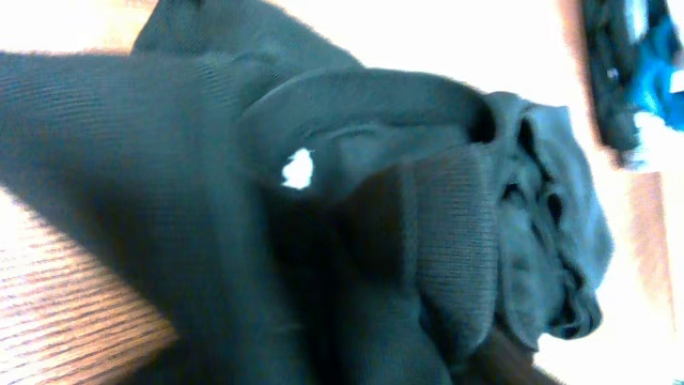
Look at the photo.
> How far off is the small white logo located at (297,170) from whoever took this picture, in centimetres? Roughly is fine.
13
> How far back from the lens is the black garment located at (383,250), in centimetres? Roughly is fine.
8
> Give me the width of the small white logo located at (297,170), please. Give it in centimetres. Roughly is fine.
1
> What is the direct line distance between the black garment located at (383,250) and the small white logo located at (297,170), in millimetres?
59
